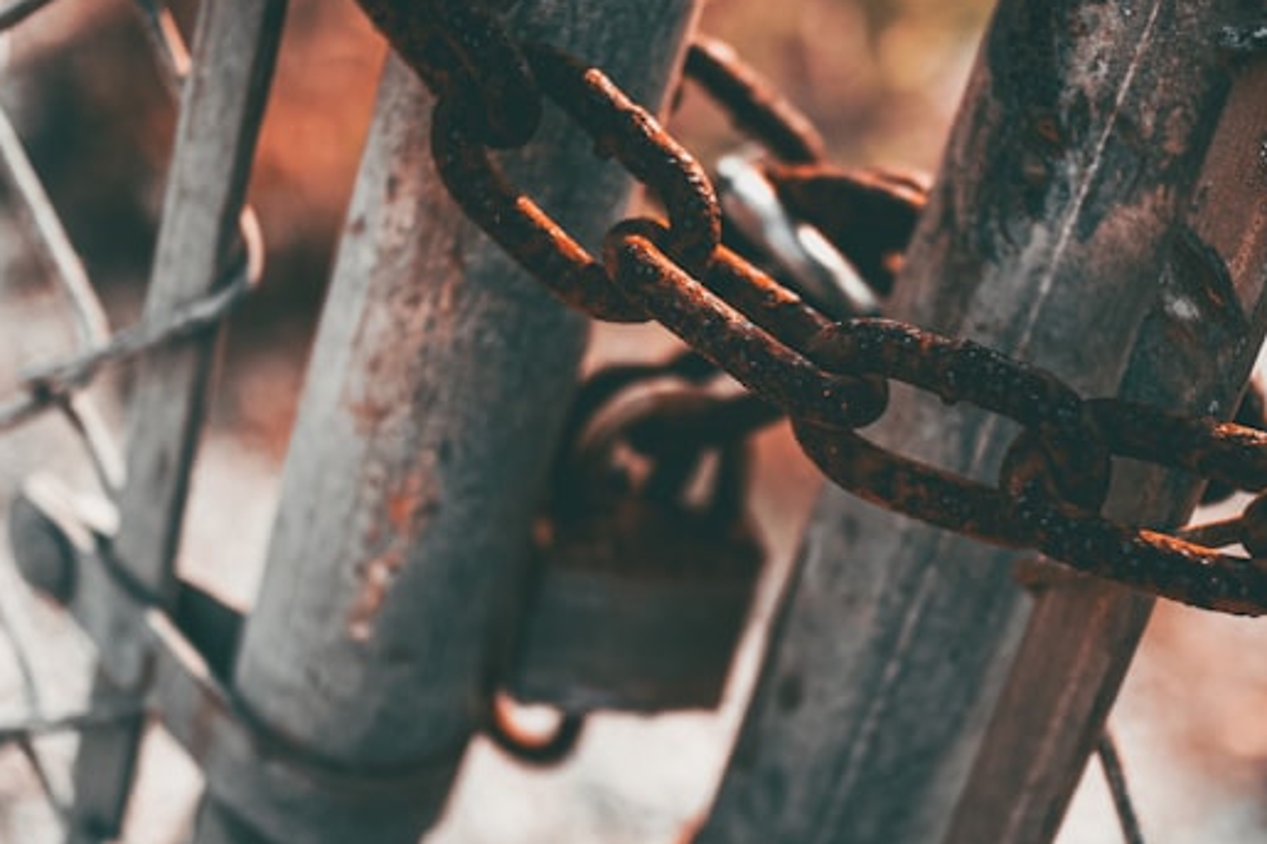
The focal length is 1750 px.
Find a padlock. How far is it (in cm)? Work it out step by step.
Location: (638, 584)
Edges: (571, 712), (714, 441)
Size in pixels = √((714 − 571)² + (712 − 441)²) = 306 px
True size ≈ 6.0 cm
Depth = focal length × true size / size in pixels = 1750 × 6.0 / 306 = 34.3 cm
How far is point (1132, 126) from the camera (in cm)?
24.2
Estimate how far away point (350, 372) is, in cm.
29.8
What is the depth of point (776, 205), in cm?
28.5
